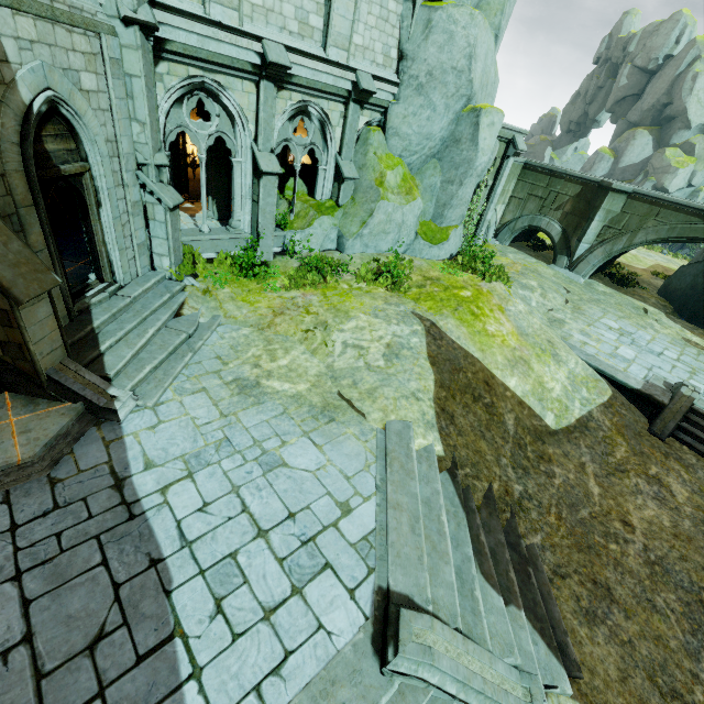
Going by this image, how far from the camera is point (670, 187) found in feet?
121

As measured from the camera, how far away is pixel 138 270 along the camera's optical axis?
9312 mm

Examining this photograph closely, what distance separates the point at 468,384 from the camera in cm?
951

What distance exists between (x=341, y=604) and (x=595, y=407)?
988 centimetres

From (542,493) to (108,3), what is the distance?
44.6 feet

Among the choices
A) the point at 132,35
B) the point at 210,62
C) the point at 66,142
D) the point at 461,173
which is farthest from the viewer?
the point at 461,173

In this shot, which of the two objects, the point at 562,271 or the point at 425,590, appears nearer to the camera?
the point at 425,590

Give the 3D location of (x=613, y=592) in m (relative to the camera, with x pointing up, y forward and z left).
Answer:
(-4.64, 6.80, -5.05)

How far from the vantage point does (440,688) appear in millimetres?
4473

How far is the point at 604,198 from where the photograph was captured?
18156mm

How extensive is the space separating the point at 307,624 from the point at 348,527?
1.43 metres

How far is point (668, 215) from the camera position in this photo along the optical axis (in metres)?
16.9

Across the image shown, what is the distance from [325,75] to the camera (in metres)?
10.4

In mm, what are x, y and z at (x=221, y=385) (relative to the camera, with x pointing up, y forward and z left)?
(-738, 7738, 2866)

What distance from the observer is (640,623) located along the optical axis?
6.48 metres

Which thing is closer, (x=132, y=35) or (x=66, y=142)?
(x=66, y=142)

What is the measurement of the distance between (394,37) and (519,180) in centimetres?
1322

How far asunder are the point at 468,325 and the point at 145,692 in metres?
10.3

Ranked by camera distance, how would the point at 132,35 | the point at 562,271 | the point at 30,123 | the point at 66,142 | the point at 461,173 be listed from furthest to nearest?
1. the point at 562,271
2. the point at 461,173
3. the point at 132,35
4. the point at 66,142
5. the point at 30,123

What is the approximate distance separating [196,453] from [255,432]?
1106 mm

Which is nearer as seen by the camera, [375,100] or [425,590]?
[425,590]

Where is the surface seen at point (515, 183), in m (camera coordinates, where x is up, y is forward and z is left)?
(10.31, 21.48, -9.97)

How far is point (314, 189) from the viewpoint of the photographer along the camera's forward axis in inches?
534
